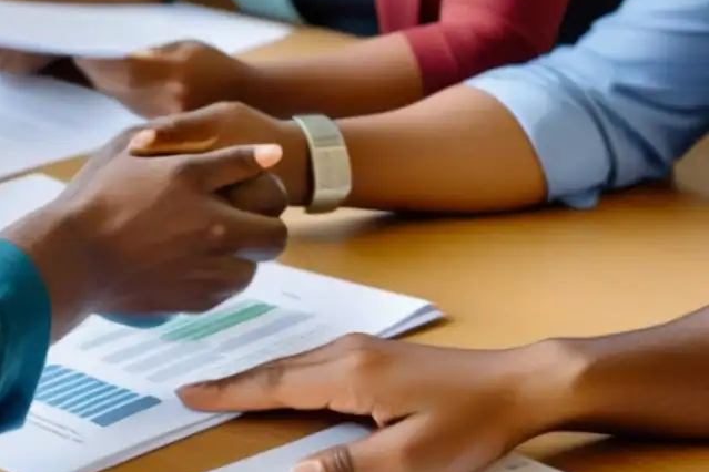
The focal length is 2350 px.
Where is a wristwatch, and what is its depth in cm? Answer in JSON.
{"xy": [325, 163], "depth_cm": 153.6}
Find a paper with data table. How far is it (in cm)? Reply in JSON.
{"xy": [151, 362], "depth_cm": 134.3}
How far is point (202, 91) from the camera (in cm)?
168.9
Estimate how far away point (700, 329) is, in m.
1.30
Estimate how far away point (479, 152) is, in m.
1.56
